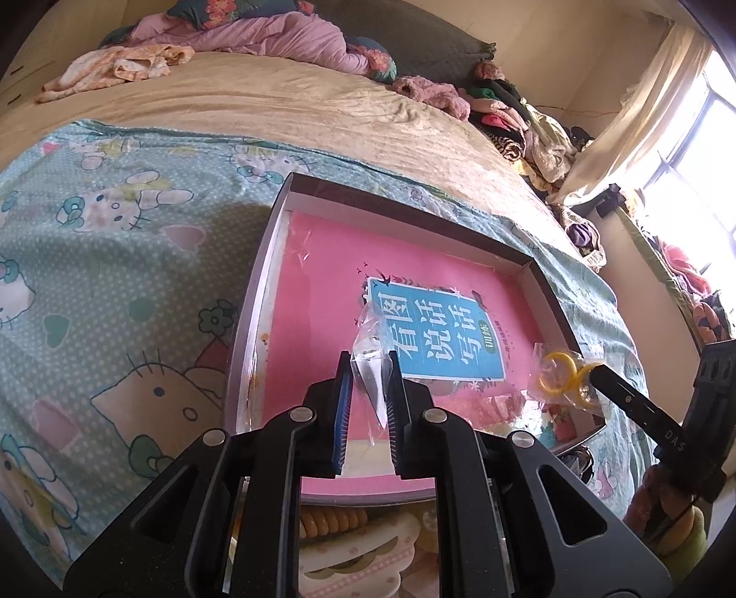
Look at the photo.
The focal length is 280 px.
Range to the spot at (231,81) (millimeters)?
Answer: 465mm
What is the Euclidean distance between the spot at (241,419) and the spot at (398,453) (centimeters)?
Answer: 6.8cm
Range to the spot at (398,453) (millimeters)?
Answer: 67mm
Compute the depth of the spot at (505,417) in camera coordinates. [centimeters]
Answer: 18.7cm
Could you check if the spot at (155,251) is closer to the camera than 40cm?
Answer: Yes
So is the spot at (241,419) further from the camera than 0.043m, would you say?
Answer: Yes
